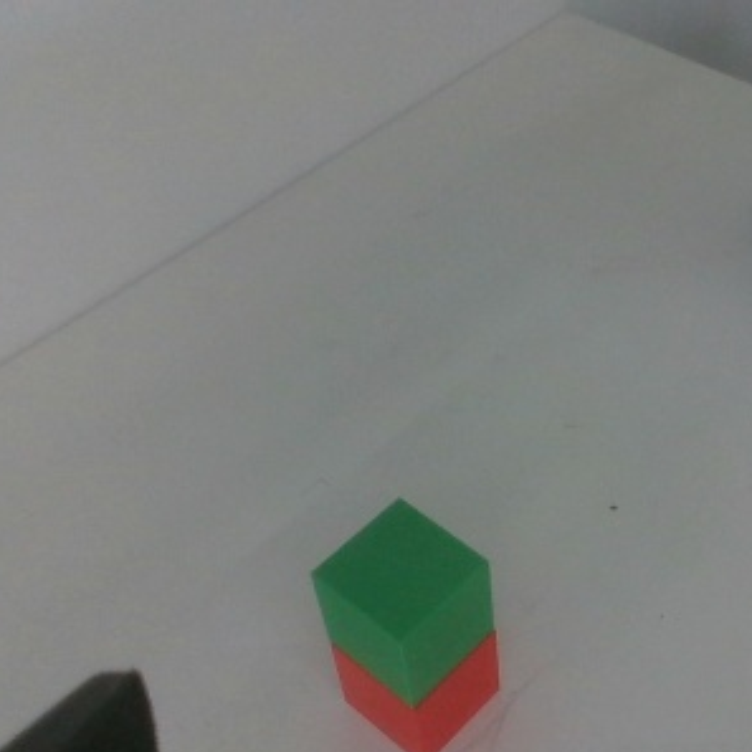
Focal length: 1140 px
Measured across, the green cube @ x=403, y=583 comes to 6.9 cm.
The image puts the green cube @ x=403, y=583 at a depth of 44.6 cm.
